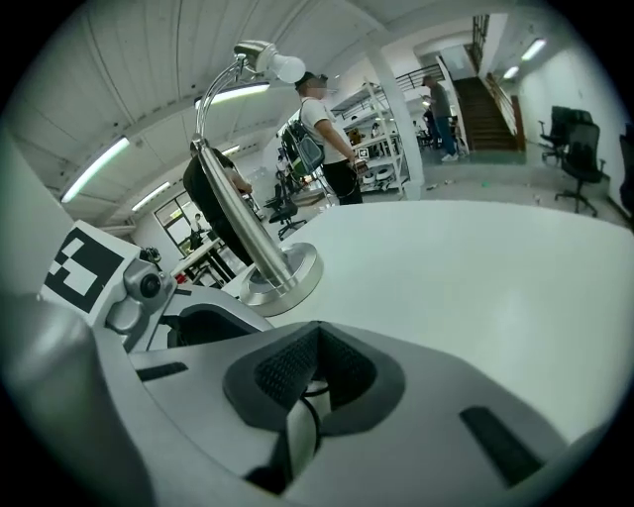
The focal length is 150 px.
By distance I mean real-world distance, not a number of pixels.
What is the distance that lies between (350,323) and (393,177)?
2946mm

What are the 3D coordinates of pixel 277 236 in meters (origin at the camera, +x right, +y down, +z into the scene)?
(-0.833, -0.306, 3.006)

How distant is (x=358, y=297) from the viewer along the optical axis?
0.168m

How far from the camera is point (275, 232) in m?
3.246

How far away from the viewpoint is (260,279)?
0.229 m

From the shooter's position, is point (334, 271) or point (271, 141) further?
point (271, 141)

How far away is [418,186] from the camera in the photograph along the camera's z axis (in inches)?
69.83

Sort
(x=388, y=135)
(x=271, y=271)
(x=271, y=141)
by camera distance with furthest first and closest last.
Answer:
(x=271, y=141)
(x=388, y=135)
(x=271, y=271)

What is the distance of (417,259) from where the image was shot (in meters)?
0.171

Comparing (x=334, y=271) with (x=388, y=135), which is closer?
(x=334, y=271)

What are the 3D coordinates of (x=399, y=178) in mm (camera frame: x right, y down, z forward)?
(1321, -1179, 2130)

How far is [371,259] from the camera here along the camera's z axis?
8.28 inches

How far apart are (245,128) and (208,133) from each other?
1.150 m

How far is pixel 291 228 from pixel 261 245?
276.6cm

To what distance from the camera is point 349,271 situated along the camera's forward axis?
0.211m

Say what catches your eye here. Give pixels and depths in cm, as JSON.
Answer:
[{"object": "desk lamp", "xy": [235, 205], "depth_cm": 17.6}]

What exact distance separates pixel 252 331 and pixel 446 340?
164 millimetres

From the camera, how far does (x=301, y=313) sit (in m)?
0.182
